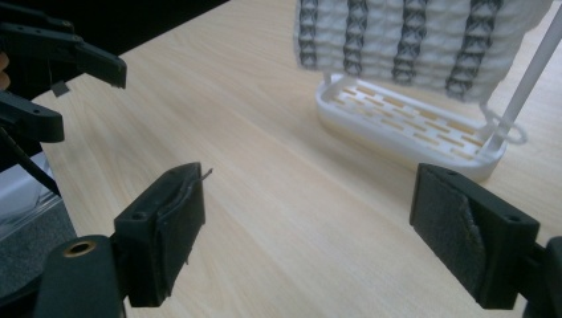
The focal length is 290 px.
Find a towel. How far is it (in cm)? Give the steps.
Location: (438, 45)
Opposite edges: (296, 52), (516, 52)
Size in the image = 516 - 296 = 220 px
Actual size ≈ 13.7 cm
Depth = focal length · actual size / size in the image = 290 · 13.7 / 220 = 18.1 cm
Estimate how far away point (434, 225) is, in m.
0.088
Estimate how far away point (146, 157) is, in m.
0.308
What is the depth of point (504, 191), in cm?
21.3
